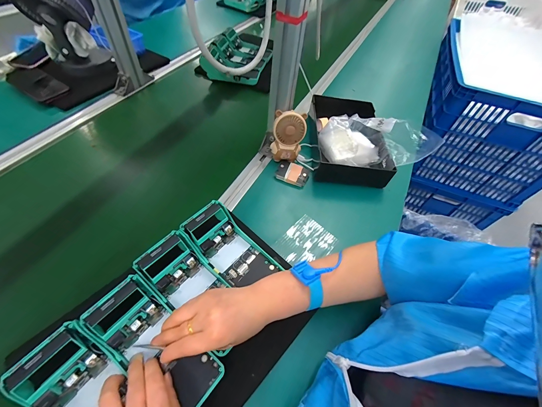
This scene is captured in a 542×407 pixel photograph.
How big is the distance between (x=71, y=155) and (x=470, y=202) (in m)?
1.37

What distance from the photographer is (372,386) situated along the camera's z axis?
9.19 inches

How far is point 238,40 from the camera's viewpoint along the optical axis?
84.2 centimetres

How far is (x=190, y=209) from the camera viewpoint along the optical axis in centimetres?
74.4

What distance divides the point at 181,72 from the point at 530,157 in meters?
1.16

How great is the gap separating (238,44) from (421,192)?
0.95m

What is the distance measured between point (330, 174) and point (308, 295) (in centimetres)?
27.6

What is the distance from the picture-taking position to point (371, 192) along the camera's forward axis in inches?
21.97

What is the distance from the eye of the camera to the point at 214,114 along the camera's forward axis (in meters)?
0.69

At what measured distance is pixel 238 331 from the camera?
0.29 m

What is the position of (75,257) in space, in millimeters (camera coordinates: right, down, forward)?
(-464, 128, 601)

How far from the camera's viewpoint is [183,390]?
11.62 inches

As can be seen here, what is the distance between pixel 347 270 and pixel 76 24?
81.3cm

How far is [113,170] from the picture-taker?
0.67 meters

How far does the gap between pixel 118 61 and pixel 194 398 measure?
74.3 centimetres

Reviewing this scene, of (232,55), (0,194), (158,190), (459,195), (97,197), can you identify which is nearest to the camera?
(0,194)

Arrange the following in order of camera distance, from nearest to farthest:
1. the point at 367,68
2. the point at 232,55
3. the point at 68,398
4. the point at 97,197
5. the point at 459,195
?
the point at 68,398 → the point at 97,197 → the point at 232,55 → the point at 459,195 → the point at 367,68

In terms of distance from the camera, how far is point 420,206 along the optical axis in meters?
1.15

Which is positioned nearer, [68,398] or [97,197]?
[68,398]

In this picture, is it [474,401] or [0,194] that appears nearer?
[474,401]

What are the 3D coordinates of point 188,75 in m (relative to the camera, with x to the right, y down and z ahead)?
(-0.251, -0.389, 0.774)

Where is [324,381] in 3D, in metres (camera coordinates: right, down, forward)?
(0.057, 0.190, 0.272)
